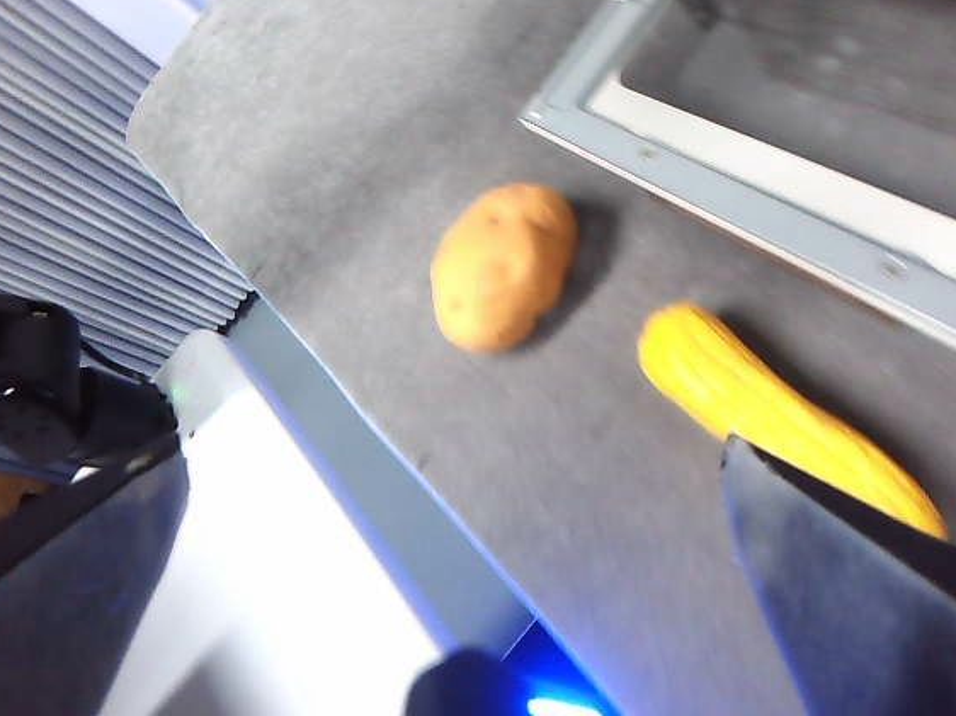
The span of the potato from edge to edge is 6.7 centimeters.
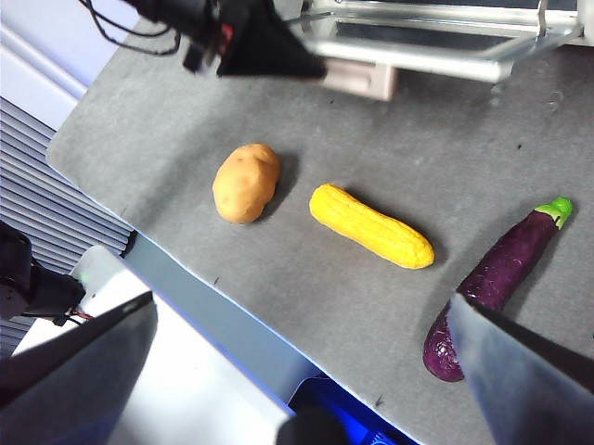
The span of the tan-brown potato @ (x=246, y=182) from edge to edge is 6.5 centimeters.
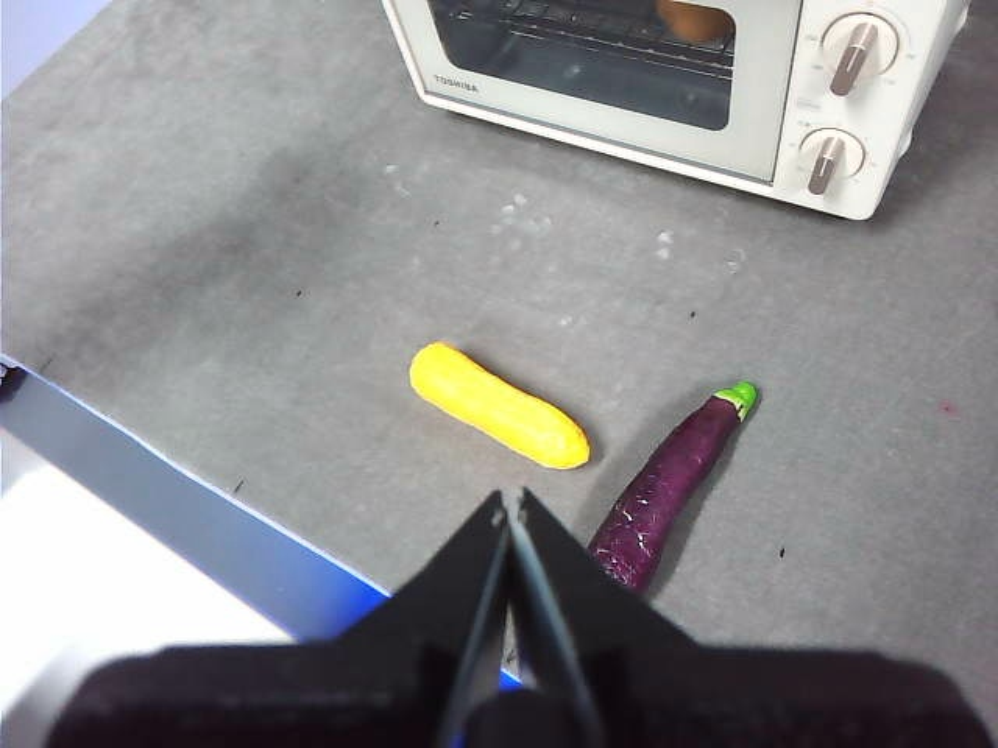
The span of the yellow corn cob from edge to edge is 3.4 centimeters.
